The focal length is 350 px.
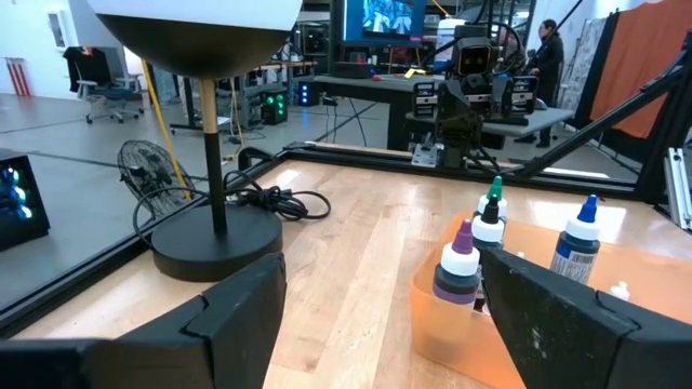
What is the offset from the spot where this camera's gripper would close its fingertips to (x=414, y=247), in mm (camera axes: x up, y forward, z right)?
(-46, 343, 75)

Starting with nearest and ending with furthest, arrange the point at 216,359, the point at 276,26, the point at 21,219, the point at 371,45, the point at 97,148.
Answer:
the point at 216,359 → the point at 276,26 → the point at 371,45 → the point at 21,219 → the point at 97,148

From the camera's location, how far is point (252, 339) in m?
0.078

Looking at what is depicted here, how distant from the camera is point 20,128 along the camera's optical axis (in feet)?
12.097

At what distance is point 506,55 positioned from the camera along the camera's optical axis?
1.854 ft

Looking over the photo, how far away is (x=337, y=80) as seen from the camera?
123.3 centimetres

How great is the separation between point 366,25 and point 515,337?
4.362ft

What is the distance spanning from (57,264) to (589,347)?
2138 millimetres

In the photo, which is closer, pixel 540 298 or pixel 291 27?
pixel 540 298

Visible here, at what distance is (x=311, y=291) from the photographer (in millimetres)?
362

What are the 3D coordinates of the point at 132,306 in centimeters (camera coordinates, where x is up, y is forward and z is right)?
(-10.3, 32.8, -20.5)

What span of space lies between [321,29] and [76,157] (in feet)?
9.337

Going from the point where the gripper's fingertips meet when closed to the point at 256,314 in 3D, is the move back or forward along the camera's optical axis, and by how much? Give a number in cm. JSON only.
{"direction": "back", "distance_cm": 2.9}

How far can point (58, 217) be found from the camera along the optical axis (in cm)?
204.2

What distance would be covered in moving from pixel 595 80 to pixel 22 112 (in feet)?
22.142

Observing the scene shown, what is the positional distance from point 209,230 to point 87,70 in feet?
16.015

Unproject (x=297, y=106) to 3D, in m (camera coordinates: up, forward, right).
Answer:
(1.271, 4.864, -0.709)

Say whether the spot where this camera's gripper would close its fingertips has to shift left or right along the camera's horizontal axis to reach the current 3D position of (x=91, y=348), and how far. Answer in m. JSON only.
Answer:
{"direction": "left", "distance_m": 0.037}

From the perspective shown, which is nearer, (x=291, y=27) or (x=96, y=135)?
(x=291, y=27)

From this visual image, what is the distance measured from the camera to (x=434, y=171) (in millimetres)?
713

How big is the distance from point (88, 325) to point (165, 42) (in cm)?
25.2

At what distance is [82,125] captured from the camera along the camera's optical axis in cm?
385.5

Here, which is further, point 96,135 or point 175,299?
point 96,135

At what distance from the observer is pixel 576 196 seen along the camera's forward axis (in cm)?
64.7

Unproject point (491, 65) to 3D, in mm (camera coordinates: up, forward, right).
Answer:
(204, 536, 219)

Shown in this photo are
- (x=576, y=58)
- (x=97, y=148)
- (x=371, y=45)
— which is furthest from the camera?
(x=576, y=58)

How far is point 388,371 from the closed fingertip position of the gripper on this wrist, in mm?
204
